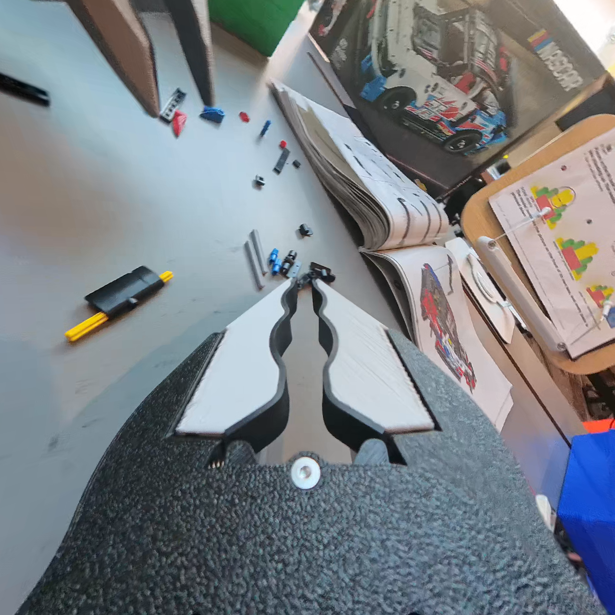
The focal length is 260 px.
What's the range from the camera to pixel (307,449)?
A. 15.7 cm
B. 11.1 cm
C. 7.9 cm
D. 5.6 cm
A.
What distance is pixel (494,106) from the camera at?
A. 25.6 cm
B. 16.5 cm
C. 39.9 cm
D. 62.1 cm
C.
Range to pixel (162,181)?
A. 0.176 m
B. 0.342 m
A.
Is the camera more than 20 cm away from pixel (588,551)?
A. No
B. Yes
B.
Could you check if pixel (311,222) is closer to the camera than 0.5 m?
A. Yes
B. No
A.
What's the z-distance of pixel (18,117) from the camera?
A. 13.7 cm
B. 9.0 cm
A.
